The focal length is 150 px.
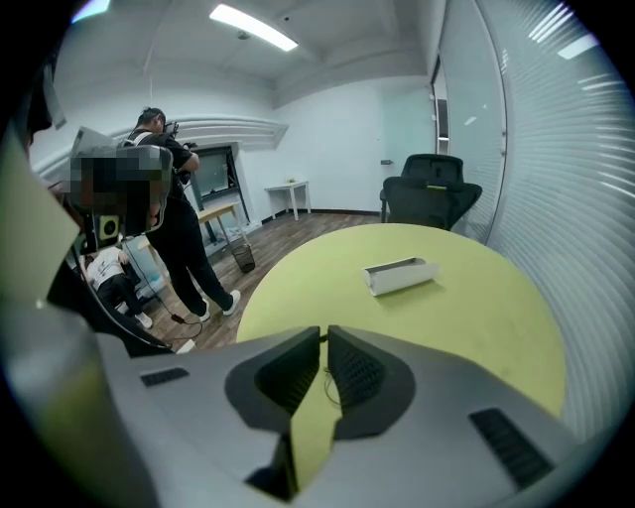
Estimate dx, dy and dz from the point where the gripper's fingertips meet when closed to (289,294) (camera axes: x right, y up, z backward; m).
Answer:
(-0.073, -0.045, -0.240)

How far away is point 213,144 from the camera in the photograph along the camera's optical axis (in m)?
2.054

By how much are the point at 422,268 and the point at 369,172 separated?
2.716m

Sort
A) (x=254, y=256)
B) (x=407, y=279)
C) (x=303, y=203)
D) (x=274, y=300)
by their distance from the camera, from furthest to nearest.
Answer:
(x=303, y=203)
(x=254, y=256)
(x=274, y=300)
(x=407, y=279)

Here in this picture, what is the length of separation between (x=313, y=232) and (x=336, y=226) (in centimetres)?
44.9

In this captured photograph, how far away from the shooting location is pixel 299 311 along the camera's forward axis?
0.300 m

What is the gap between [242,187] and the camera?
2841mm

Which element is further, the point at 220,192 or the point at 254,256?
the point at 220,192

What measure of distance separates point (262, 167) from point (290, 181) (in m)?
0.704

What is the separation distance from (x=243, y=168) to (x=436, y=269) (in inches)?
135.97

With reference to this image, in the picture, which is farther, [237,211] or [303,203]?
[303,203]

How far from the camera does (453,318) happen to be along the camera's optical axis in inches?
8.65

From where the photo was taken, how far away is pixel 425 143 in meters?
1.768

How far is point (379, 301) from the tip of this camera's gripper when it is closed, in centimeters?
23.3

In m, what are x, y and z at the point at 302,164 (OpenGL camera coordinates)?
(-0.445, 1.957, -2.972)

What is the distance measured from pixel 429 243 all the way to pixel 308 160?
316.7 centimetres

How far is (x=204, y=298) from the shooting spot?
1387 mm

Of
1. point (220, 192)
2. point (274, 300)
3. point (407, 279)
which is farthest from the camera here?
point (220, 192)

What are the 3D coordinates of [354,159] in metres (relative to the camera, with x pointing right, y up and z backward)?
(0.593, 1.730, -2.443)

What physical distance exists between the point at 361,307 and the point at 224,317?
1.381 metres

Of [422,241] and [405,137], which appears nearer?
[422,241]

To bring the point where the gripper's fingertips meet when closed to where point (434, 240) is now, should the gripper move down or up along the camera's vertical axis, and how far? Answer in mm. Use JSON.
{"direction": "up", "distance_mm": 99}

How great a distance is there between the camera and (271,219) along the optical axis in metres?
3.456

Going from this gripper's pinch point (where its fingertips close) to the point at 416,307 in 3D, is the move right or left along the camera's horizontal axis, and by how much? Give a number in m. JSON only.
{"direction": "right", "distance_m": 0.198}

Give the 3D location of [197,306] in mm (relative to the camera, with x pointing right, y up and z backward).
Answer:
(-1080, -459, -1033)

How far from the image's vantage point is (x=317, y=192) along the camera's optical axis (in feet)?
10.436

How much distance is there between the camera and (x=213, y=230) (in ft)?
8.214
